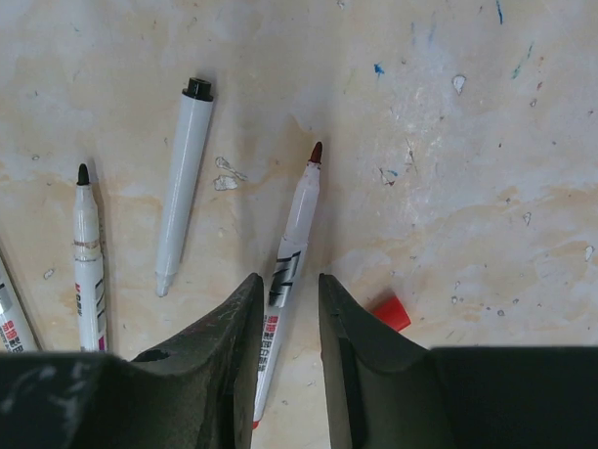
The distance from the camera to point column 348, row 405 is 6.3 centimeters.
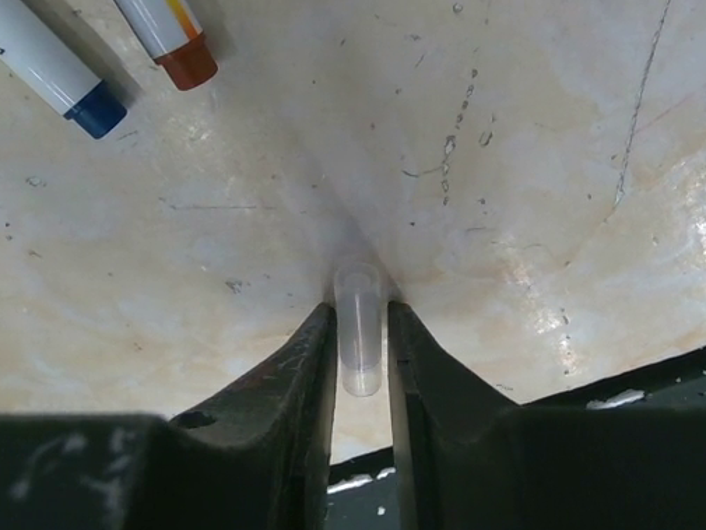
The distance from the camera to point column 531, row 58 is 10.5 centimeters.
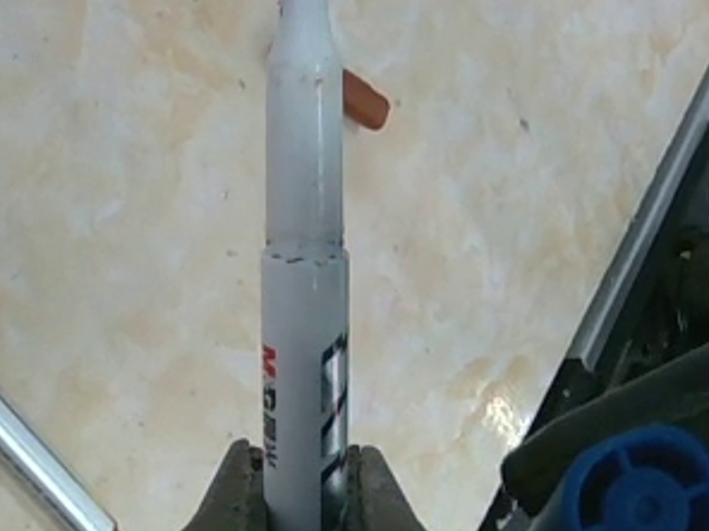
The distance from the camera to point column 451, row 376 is 34.8 centimeters.
